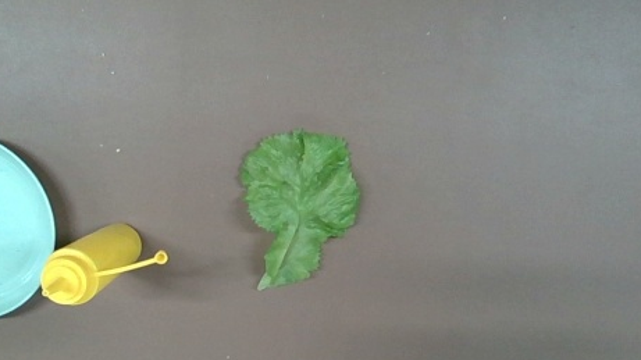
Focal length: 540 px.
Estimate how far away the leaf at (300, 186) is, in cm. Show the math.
Actual size ≈ 14.3 cm
Endpoints: (291, 132), (314, 270)
Apparent size = √((314 - 291)² + (270 - 132)²) = 140 px
Depth = focal length · actual size / apparent size = 540 · 14.3 / 140 = 55.2 cm
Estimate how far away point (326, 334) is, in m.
0.579
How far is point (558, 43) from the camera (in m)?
0.514
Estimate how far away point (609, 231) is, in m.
0.544
